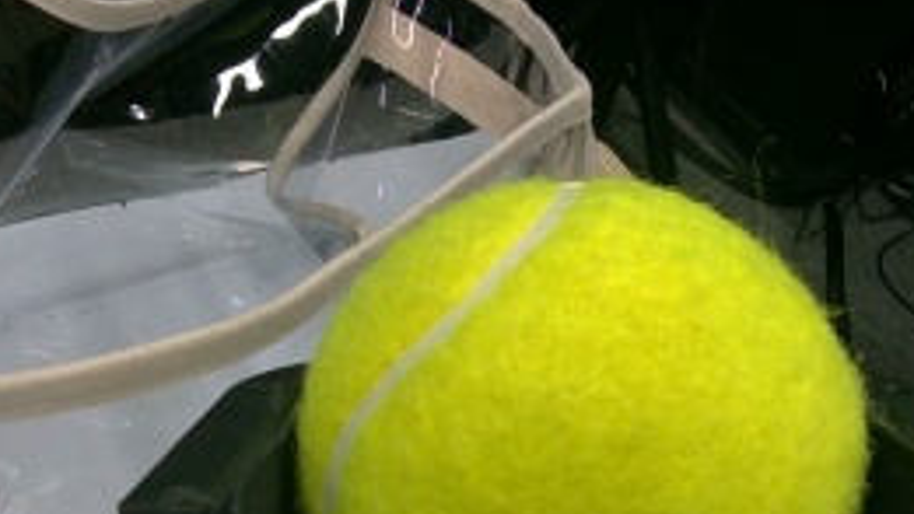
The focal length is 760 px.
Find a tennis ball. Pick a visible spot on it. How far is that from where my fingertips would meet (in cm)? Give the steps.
Where the fingertips would meet: at (563, 413), depth ≈ 11.2 cm
Tennis ball: at (583, 449), depth ≈ 6.8 cm
Ahead = object depth − fingertip depth = 6.8 − 11.2 = -4.4 cm
Right of the fingertips ≈ -0.2 cm
Down from the fingertips ≈ 0.1 cm
Distance = √(ahead² + right² + down²) = √((-4.4)² + (-0.2)² + 0.1²) = 4.4 cm
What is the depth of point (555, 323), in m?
0.07
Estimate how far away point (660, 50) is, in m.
1.44
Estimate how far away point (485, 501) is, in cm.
6.9
